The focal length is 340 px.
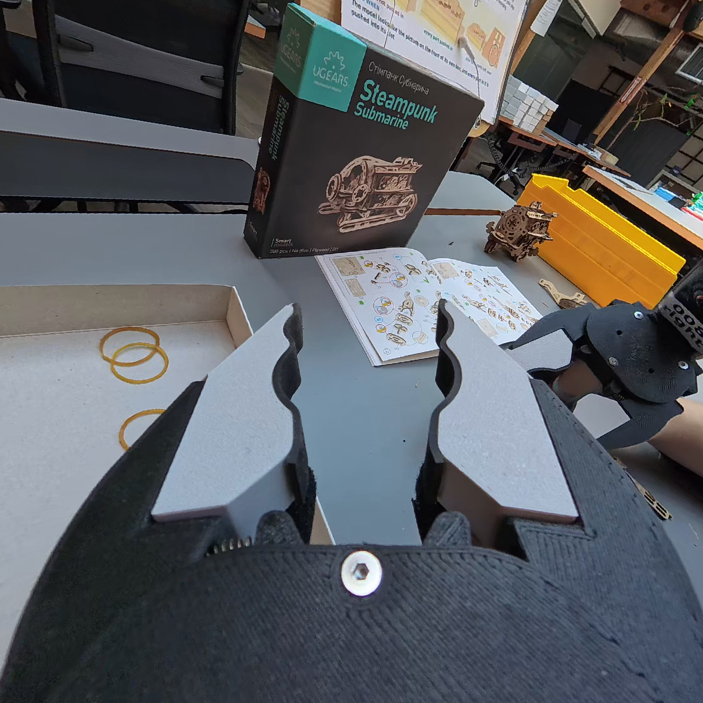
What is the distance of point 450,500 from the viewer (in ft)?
0.235

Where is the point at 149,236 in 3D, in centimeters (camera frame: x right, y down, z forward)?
(-15.8, -9.1, 27.7)

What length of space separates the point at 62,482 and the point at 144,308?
0.324ft

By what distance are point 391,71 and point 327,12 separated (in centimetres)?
11.3

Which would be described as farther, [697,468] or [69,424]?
[697,468]

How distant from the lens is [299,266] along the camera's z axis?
1.065 ft

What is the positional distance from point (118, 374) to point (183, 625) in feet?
0.607

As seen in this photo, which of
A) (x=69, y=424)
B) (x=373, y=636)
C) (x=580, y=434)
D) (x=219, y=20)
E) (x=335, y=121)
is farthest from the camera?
(x=219, y=20)

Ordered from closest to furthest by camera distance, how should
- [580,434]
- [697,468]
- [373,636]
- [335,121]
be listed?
[373,636] < [580,434] < [335,121] < [697,468]

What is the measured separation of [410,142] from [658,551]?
318 millimetres

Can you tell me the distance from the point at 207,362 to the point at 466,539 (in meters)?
0.200

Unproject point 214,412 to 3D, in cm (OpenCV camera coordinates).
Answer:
(-3.2, 1.4, 8.5)

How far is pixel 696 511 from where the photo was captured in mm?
305

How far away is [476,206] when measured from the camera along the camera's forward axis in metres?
0.662

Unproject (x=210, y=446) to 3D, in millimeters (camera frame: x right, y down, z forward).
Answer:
(-30, 20, 77)

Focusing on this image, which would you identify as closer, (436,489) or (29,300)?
(436,489)

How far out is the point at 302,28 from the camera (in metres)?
0.195

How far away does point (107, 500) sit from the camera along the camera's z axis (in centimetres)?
6.9

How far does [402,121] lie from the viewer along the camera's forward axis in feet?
0.878

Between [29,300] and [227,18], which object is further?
[227,18]

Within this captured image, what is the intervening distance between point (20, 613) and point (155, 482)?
120 millimetres

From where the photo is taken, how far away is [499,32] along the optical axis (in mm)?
401

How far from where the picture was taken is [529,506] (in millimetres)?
62
